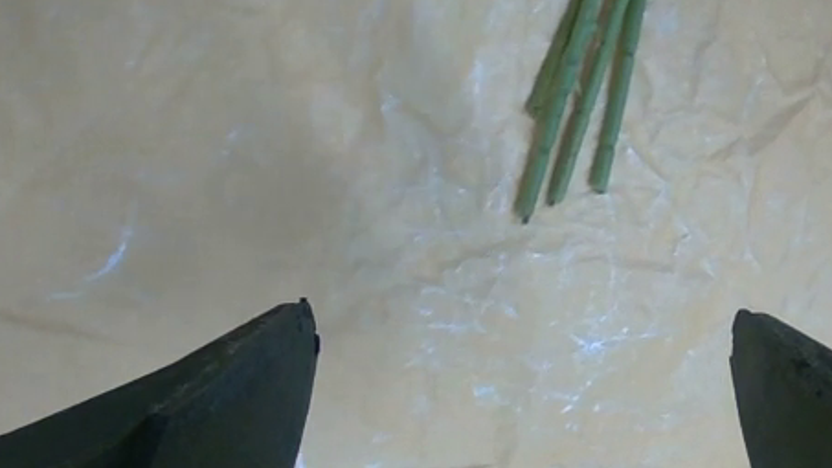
Question: Determine if the paper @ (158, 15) is positioned left of the end effector. (Y/N)
Answer: Y

Question: Determine if the end effector, advanced 200mm along its pointing direction, would still be short of the paper. (Y/N)
Answer: N

